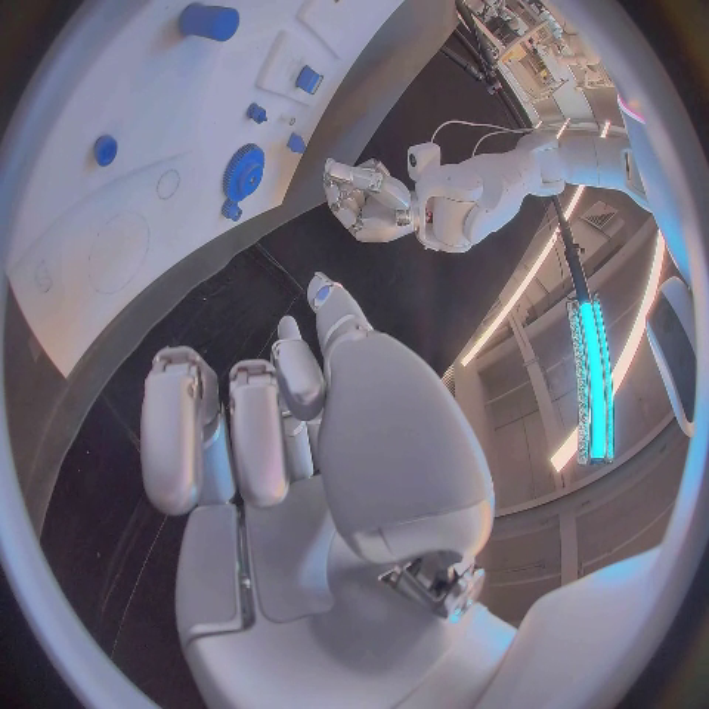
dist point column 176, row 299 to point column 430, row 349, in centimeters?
~128.9 centimeters

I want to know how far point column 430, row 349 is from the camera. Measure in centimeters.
~123.8 centimeters

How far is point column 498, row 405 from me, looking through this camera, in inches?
~89.1 inches

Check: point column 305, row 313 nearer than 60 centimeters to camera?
no

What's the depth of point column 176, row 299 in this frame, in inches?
~8.4 inches

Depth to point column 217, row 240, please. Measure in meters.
~0.234 meters

